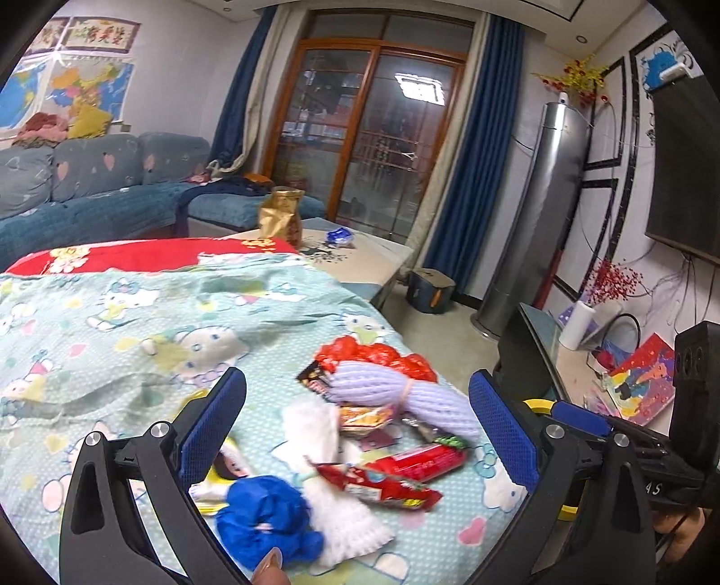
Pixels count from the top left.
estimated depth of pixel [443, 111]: 199.7 cm
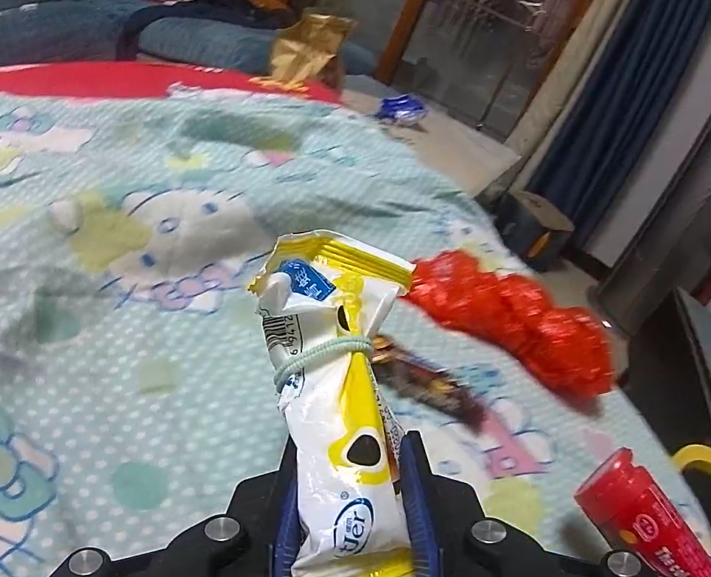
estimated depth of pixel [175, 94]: 43.3 cm
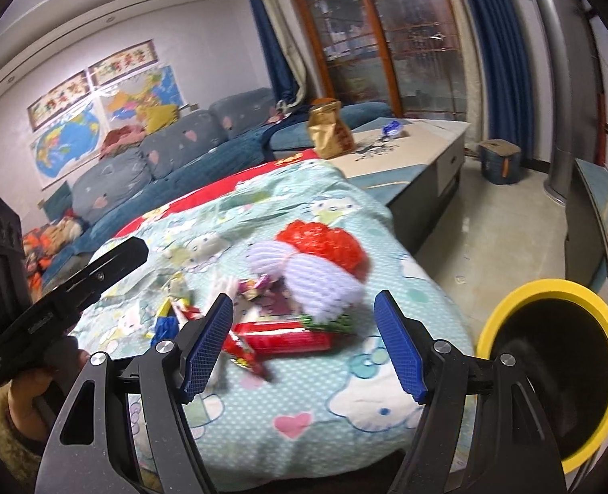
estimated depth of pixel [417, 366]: 6.9 cm
